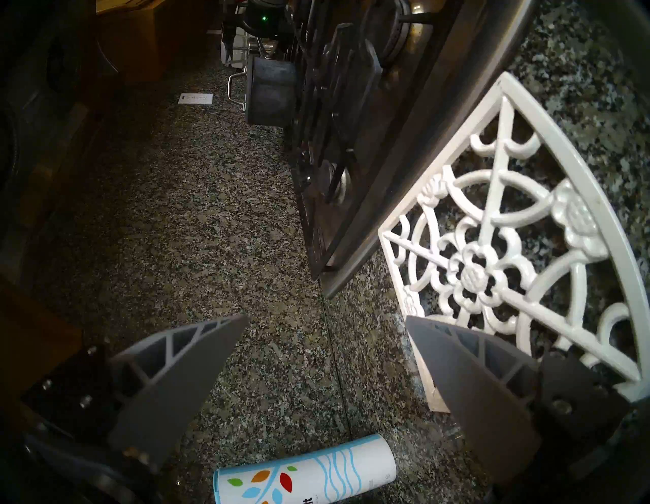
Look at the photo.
Give the depth of the point at (456,483) relative to the camera.
[1] 145 cm
[2] 35 cm
[3] 71 cm
[4] 17 cm
4

farther from camera: the point at (369,273) or the point at (216,287)?
[1] the point at (369,273)
[2] the point at (216,287)
2

What depth would a depth sensor at the camera report for the point at (379,270)?
[1] 14 cm
[2] 29 cm
2

Between the point at (173,156) and the point at (458,77), how far is it?
[1] 69 cm
[2] 42 cm
1

